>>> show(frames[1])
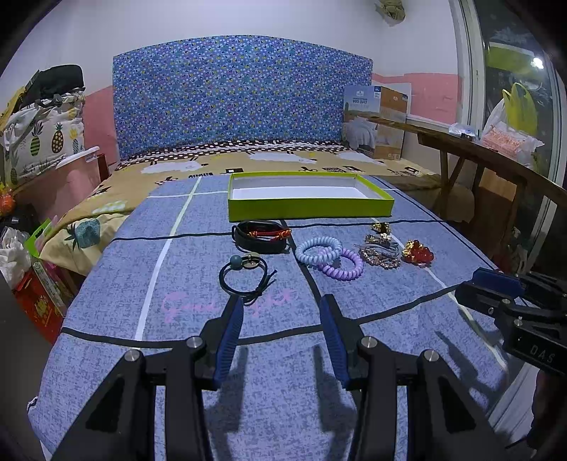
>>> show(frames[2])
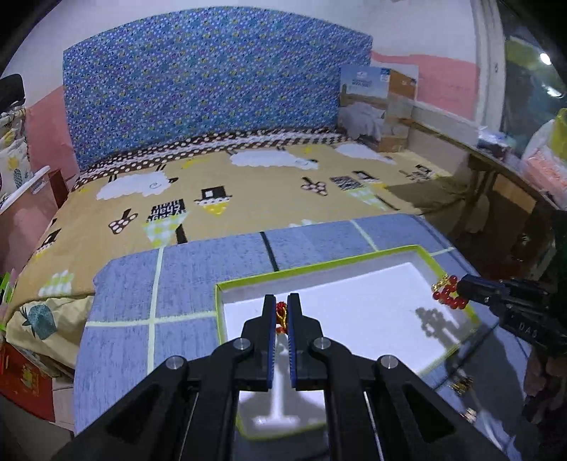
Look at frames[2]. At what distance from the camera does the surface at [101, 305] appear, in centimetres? ~20.2 cm
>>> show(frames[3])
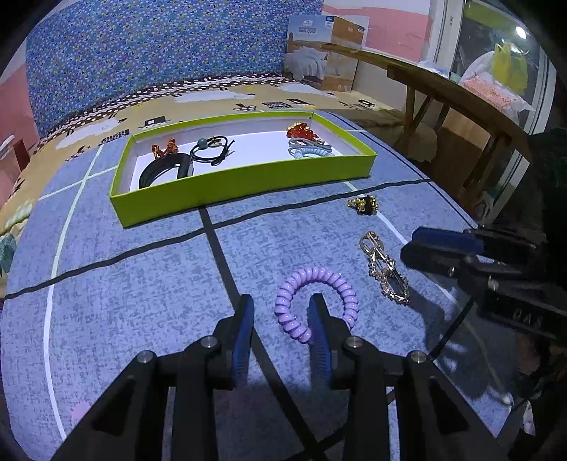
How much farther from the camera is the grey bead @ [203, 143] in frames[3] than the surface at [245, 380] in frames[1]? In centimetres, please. 12.0 cm
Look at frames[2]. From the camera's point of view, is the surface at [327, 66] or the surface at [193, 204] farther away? the surface at [327, 66]
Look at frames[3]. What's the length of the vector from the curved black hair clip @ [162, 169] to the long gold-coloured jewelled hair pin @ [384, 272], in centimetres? ~23.6 cm
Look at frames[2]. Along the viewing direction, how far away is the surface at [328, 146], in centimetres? ~106.2 cm
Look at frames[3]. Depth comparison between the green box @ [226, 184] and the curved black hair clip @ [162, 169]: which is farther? the curved black hair clip
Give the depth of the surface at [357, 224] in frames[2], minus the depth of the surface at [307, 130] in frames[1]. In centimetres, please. -111.4 cm
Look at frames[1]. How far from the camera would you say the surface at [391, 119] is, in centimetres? ~114.8 cm
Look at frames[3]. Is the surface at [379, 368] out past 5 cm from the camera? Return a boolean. true
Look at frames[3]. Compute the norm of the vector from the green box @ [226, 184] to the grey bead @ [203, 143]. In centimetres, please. ~11.6 cm
